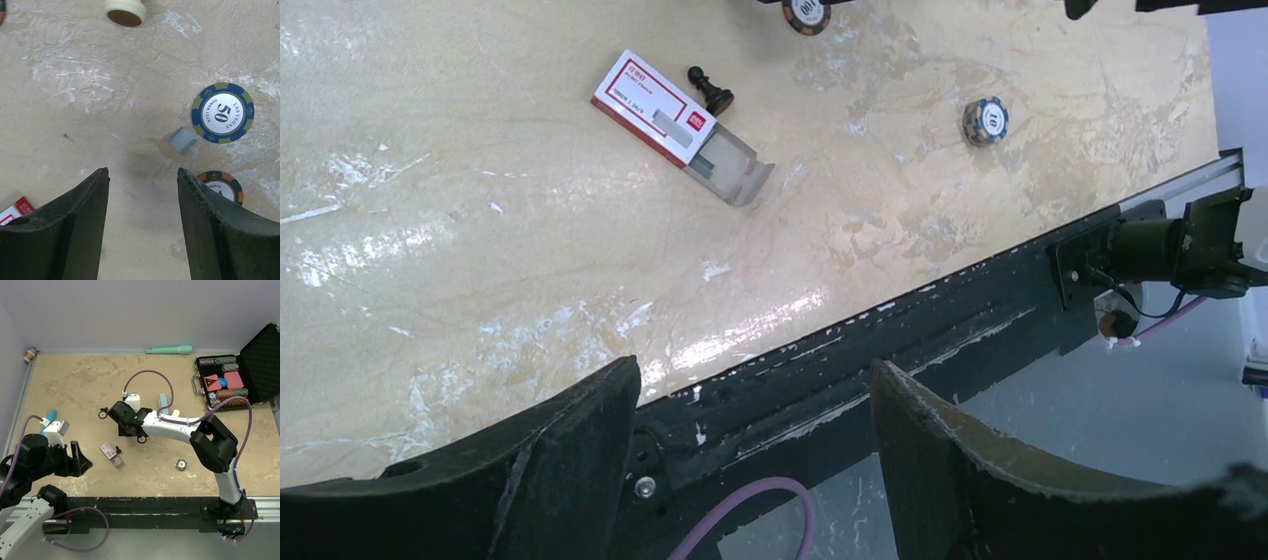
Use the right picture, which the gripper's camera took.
Operator: How far should I advance the hand so its fingertips are level with the red-and-white staple box near (665, 105)?
Robot: 0.207 m
Operator: What's the remaining forward stroke to the black pawn near (708, 87)?
Robot: 0.230 m
Operator: Relative to the gripper, how far over to the left or right is the red-and-white staple box near (665, 105)?
Robot: 0.063 m left
Operator: Left or right: where is the black pawn near (708, 87) relative to the jaws?
Robot: left
